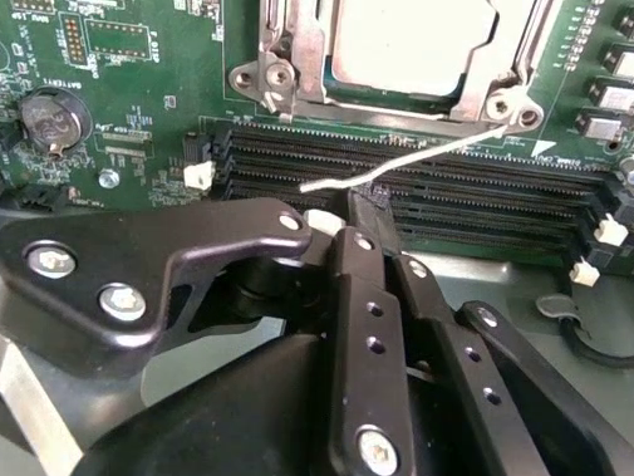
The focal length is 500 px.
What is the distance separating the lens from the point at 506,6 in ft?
0.444

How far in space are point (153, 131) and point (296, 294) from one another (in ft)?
0.325

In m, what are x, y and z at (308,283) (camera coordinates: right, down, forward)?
(-0.002, 0.010, 0.112)

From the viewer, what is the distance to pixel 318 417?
2.78 inches

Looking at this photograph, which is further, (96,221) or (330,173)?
(330,173)

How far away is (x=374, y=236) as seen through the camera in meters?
0.131

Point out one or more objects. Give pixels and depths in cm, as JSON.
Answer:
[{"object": "coin battery", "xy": [55, 119], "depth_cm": 17.1}, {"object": "thin silvery locking lever", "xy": [422, 153], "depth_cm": 17.2}, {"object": "silvery cpu cover", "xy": [298, 28], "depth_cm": 14.4}]

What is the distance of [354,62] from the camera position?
14.7 cm

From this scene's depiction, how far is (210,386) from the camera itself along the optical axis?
0.071 metres

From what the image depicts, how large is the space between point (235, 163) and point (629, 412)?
0.518 ft

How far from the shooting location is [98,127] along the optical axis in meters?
0.178

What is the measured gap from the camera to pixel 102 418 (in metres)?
0.067

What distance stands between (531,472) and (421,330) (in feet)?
0.121

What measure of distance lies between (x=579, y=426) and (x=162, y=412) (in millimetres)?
73

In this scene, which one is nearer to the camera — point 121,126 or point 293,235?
point 293,235

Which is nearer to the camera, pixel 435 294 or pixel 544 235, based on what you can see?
pixel 435 294

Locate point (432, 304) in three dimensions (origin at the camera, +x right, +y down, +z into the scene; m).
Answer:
(0.027, 0.015, 0.115)

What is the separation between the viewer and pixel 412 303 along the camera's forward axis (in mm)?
110
